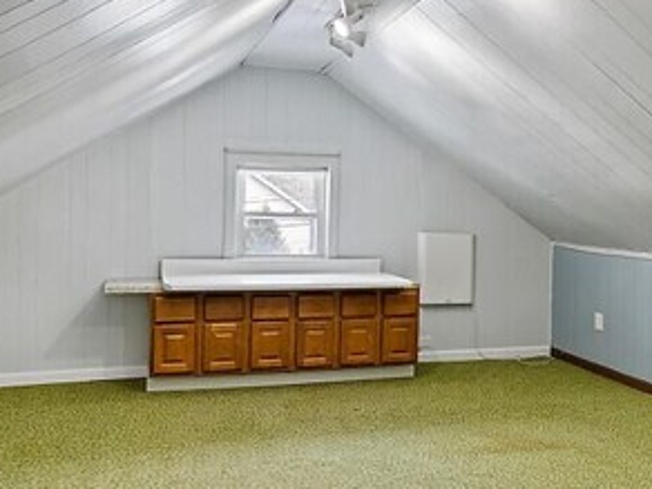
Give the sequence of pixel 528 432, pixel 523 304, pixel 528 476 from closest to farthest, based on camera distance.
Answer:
1. pixel 528 476
2. pixel 528 432
3. pixel 523 304

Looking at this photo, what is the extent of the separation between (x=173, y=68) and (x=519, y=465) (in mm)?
2612

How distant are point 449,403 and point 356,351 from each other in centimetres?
81

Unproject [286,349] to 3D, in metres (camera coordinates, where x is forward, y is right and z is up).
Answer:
(5.44, -0.26, -0.70)

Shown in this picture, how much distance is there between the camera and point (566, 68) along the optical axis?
362 cm

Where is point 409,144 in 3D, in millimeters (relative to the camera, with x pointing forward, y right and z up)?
(6311, 669, 799)

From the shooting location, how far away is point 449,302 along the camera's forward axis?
6.36 m

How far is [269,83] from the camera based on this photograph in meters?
6.01

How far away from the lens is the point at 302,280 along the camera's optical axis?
5.59 meters

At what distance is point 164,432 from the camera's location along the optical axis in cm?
442

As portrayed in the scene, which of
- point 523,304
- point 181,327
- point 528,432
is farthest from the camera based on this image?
point 523,304

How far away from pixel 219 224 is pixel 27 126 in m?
2.48

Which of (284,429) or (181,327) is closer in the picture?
(284,429)

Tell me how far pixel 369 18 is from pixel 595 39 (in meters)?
1.43

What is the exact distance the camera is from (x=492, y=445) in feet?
13.6

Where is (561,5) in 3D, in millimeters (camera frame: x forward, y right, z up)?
(3170, 952, 965)

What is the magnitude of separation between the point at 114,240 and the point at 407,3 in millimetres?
2883

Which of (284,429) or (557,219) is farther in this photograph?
(557,219)

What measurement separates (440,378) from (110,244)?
2.54m

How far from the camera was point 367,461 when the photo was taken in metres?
3.87

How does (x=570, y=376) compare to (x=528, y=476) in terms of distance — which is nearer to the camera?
(x=528, y=476)

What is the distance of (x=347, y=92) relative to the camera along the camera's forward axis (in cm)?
617

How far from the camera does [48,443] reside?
4207mm
